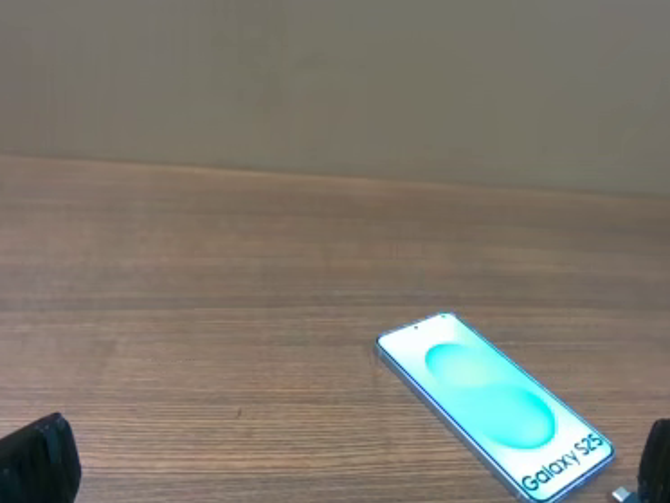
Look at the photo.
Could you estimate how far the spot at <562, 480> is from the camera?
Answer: It's about 11.8 inches away.
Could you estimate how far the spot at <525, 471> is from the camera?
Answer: It's about 12.0 inches away.
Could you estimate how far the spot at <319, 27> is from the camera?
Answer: It's about 21.4 inches away.
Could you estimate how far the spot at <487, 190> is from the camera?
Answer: It's about 25.0 inches away.
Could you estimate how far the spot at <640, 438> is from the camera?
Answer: It's about 13.4 inches away.
